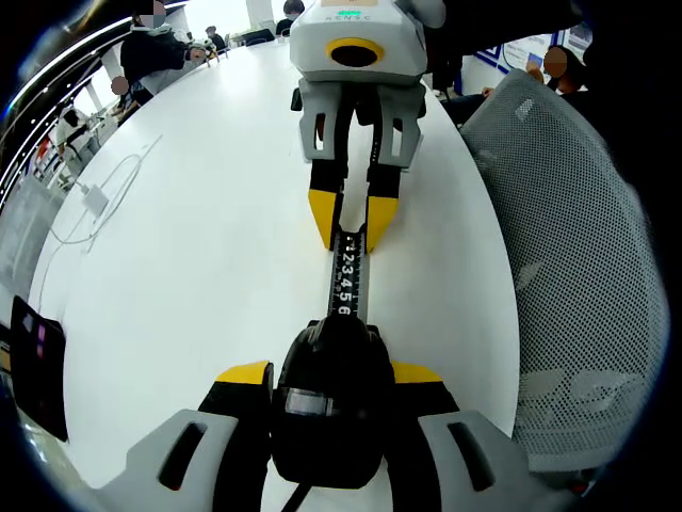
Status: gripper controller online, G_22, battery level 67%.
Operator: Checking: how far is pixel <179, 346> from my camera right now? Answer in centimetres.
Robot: Estimated at 14.8cm.
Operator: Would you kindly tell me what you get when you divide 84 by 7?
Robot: It is twelve.
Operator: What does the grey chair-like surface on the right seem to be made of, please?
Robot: It seems to be made of a woven mesh material.
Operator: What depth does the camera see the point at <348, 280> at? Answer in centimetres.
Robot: Roughly 17.2cm.
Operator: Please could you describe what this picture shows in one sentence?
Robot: A fisheye view shows grippers with yellow-tipped jaws over a white table, with a dark measuring tape stretched between a black object and the far gripper, and people in the background.
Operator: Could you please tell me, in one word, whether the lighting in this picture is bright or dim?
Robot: Bright
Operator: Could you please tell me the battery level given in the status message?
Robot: The battery level given is 67%.
